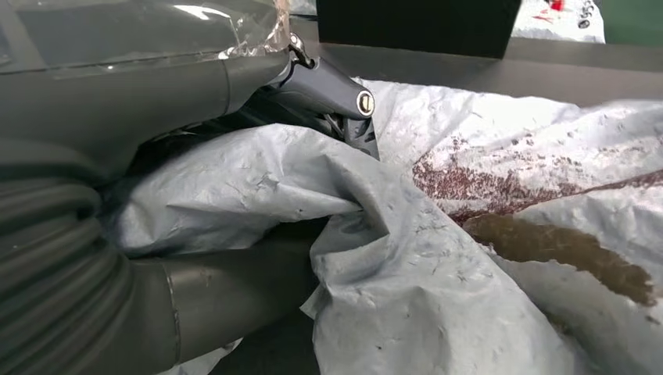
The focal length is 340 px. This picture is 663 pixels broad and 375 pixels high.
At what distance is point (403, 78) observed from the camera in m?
0.215

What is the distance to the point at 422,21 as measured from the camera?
222mm

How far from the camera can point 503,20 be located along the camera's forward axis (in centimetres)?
20.4

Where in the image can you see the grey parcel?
(438, 234)

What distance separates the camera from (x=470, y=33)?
217 mm

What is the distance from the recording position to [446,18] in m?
0.215

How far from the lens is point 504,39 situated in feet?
0.697

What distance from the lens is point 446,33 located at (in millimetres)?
222

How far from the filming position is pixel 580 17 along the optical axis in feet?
0.806
